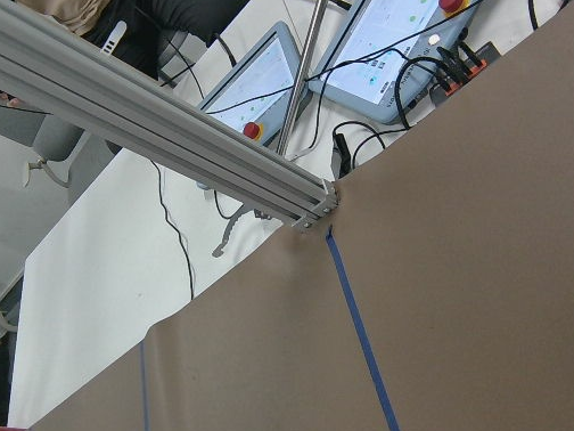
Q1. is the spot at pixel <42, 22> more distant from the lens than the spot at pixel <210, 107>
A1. no

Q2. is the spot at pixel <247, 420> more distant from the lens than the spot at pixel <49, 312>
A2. no

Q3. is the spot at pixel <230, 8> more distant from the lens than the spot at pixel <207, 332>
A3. yes

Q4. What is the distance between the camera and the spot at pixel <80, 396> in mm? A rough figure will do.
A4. approximately 925 mm

